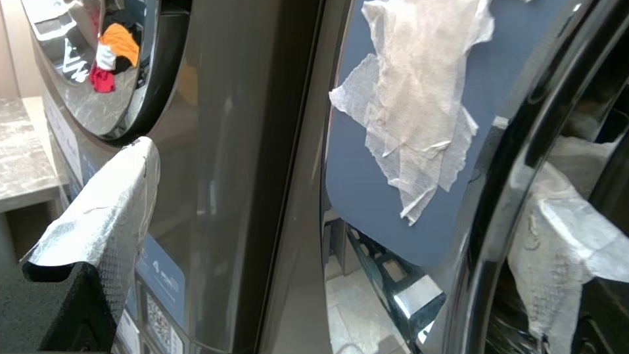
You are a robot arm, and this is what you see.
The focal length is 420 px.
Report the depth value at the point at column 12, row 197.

1.022 metres from the camera.

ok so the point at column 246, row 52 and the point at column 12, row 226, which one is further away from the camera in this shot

The point at column 12, row 226 lies farther out.

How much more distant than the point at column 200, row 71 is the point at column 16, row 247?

Just about 0.885 metres.

